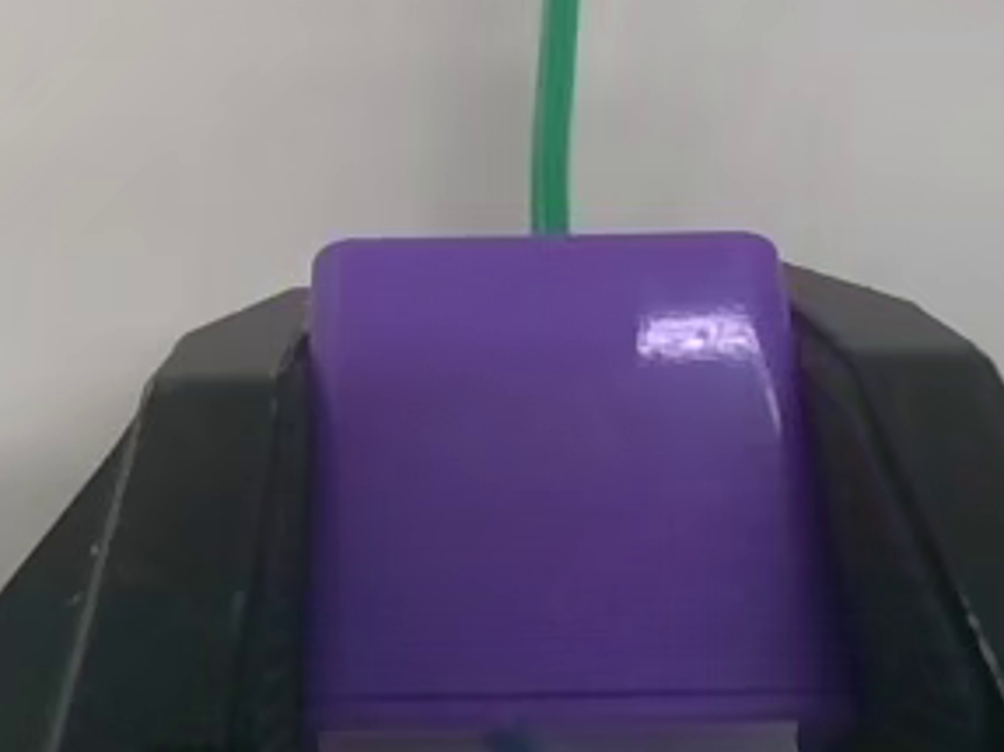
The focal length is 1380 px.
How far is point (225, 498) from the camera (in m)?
0.068
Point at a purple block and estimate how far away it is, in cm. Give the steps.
Location: (568, 568)
Edge pixels: (315, 529), (818, 523)
Apparent size = sqrt((818 - 315)^2 + (529 - 523)^2) = 503 px
True size ≈ 2.7 cm
Depth = focal length * true size / apparent size = 1380 * 2.7 / 503 = 7.4 cm
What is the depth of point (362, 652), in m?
0.074
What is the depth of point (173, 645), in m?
0.061
